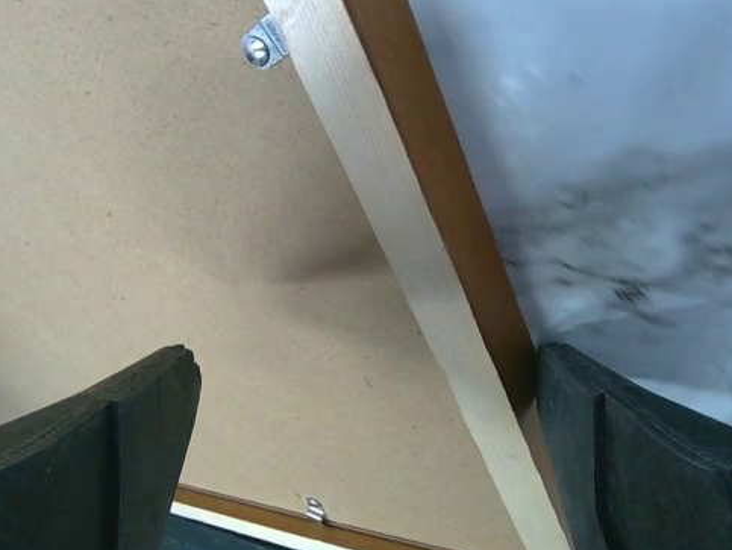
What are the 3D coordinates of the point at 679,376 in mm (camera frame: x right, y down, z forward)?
(73, 23, 134)

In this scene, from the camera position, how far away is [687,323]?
12.4 centimetres

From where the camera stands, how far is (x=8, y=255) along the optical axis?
0.242 meters

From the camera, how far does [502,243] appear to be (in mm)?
133

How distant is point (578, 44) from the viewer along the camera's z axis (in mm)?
99

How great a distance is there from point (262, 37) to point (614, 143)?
0.236 feet

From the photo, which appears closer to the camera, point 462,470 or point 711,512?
point 711,512

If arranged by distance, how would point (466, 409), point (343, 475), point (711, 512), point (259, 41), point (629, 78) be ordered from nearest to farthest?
point (711, 512)
point (629, 78)
point (259, 41)
point (466, 409)
point (343, 475)

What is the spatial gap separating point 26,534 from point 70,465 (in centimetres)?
1.2

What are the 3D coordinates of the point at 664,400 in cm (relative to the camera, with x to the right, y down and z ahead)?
(5.1, 2.1, 9.9)

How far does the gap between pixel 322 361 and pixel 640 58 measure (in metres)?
0.123

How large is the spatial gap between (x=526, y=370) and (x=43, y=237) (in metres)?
0.178

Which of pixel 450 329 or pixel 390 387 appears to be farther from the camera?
pixel 390 387

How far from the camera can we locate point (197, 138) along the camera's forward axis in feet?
0.489

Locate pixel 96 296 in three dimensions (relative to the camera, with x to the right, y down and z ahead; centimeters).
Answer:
(-10.2, 0.8, 22.8)

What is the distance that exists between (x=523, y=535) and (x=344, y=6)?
148mm

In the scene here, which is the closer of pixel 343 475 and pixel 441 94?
pixel 441 94

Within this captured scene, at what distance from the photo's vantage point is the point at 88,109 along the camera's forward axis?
0.162 meters

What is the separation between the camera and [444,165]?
4.55 inches

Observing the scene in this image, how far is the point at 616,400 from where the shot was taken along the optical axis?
0.323 ft

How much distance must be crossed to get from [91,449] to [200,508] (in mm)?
234

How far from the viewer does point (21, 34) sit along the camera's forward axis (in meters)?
0.155

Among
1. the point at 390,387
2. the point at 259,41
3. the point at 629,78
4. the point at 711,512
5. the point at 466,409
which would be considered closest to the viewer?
the point at 711,512
